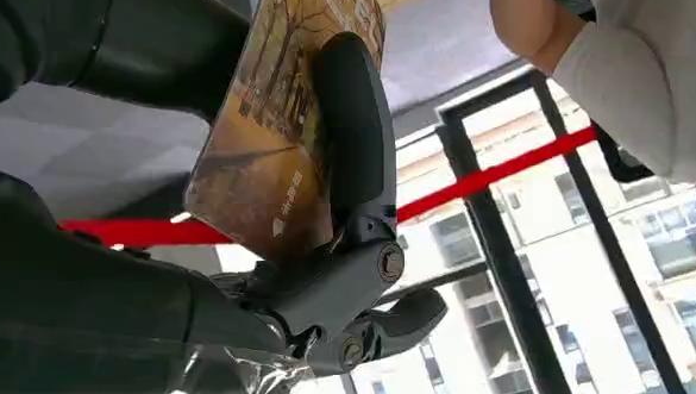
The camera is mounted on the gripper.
What distance is the surface at 651,227 from the camera at?
Options: 1166 cm | 329 cm | 619 cm
329 cm

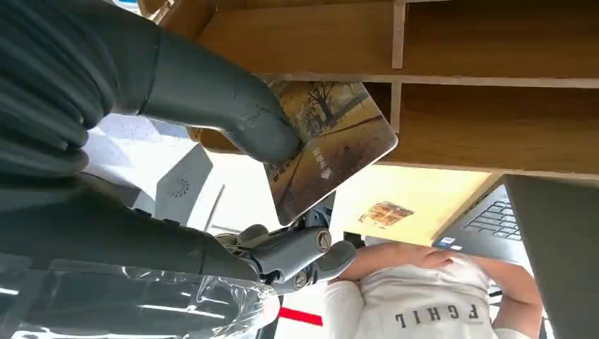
What distance is the surface at 436,163 from the camera at?
Options: 8 cm | 15 cm
15 cm

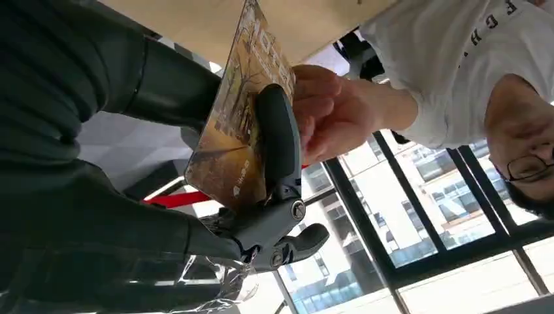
What distance is the surface at 311,178 from the camera at?
Options: 1907 cm | 868 cm | 396 cm | 180 cm
396 cm

